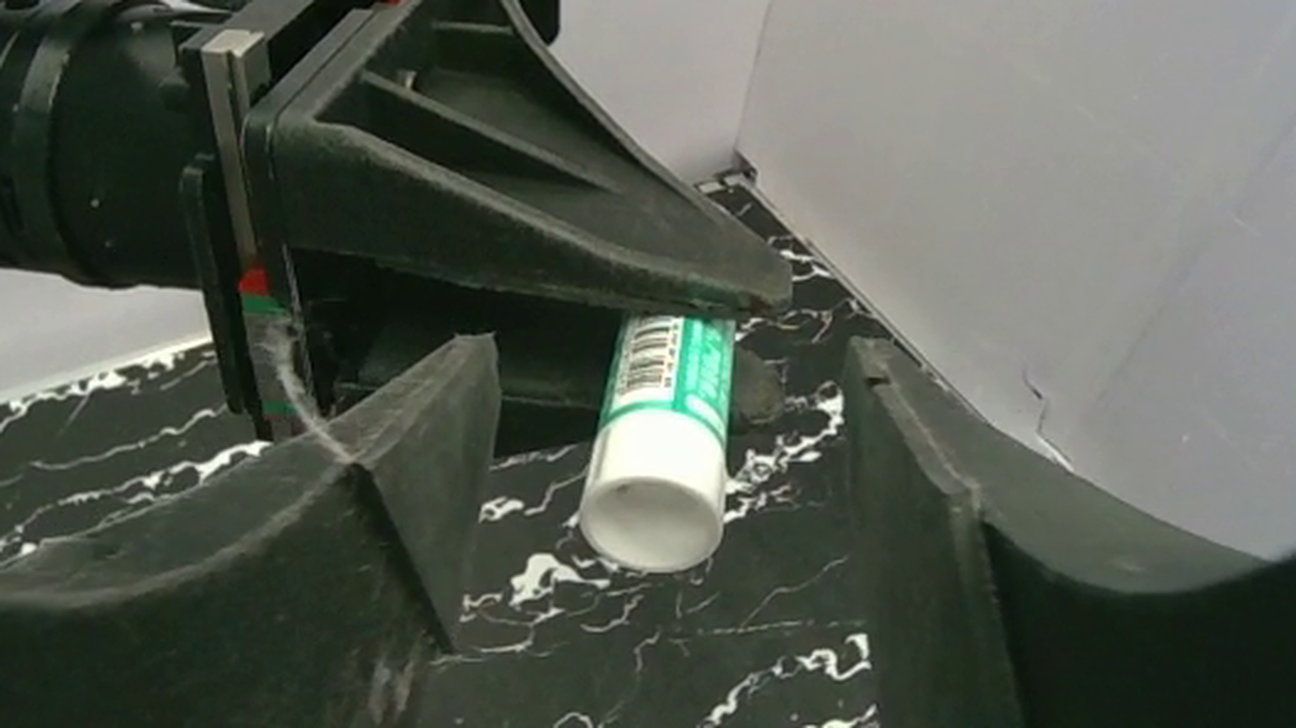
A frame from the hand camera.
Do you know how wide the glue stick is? 1.8 centimeters
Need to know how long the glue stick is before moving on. 3.9 centimeters
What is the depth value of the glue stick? 14.3 centimeters
